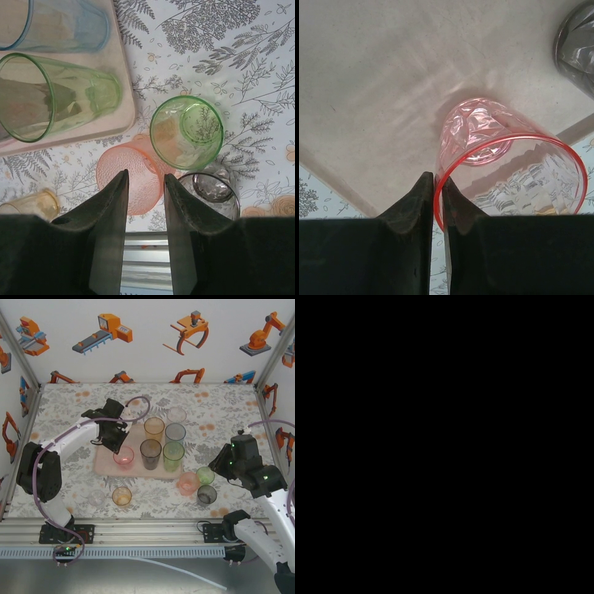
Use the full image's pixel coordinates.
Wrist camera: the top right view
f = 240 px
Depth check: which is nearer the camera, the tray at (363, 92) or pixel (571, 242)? Pixel (571, 242)
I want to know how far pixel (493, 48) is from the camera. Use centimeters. About 17.9 cm
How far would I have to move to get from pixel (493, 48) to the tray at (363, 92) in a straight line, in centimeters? About 10.3 cm
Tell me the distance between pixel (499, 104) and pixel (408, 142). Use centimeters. About 8.3 cm
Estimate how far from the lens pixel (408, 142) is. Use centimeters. About 21.0 cm
